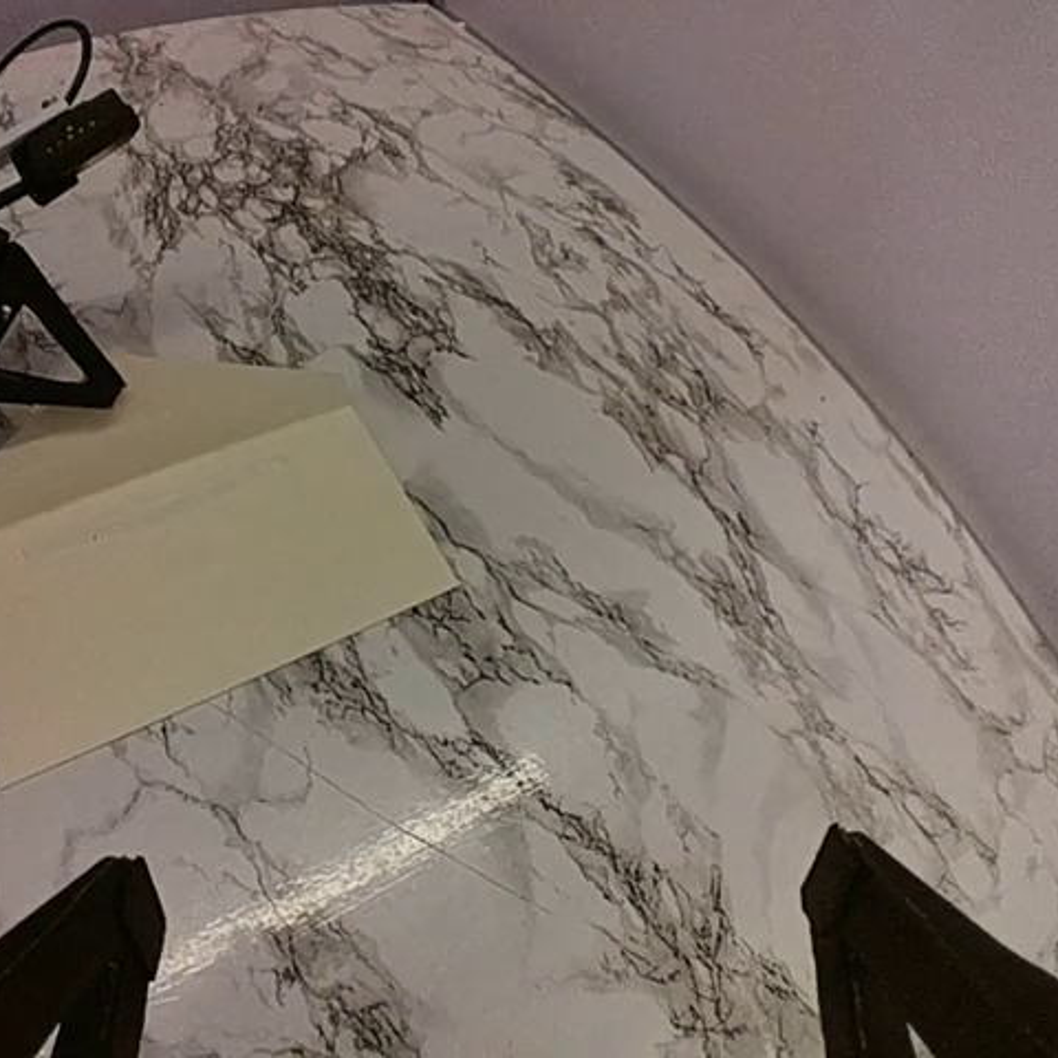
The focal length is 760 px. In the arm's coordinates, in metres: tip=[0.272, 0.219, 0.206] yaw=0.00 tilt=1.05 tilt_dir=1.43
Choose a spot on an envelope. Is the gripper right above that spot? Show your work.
Envelope: at (153, 552)
Where the gripper would land: (341, 943)
Gap right in the image ≈ -0.094 m
Gap up in the image ≈ 0.156 m
Image right, in the arm's axes = (cos(yaw), sin(yaw)) = (cos(0.00), sin(0.00)) = (1.000, 0.000)
Image up, in the arm's axes = (-sin(yaw), cos(yaw)) = (0.000, 1.000)
Move = gap right × image right + gap up × image up = -0.094 × (1.000, 0.000) + 0.156 × (0.000, 1.000) = (-0.094, 0.156) m
New position = tip + move = (0.272, 0.219) + (-0.094, 0.156) = (0.178, 0.375) m
Length of the move = √((-0.094)² + 0.156²) = 0.182 m
Lined up (within 0.02 m)? 0.182 ≥ 0.02, so no
